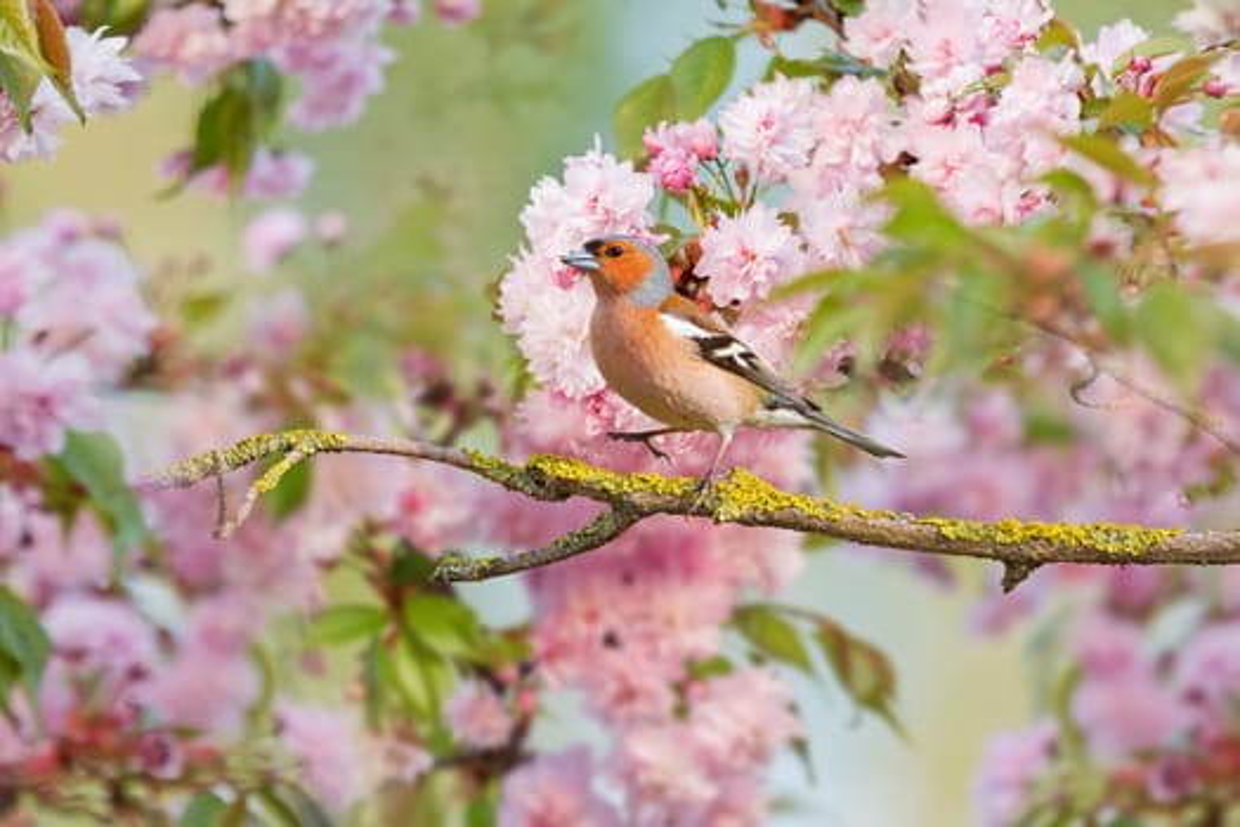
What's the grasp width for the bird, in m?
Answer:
0.06 metres.
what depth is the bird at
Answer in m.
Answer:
1.23 metres.
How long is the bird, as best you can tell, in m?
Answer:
0.14 metres.
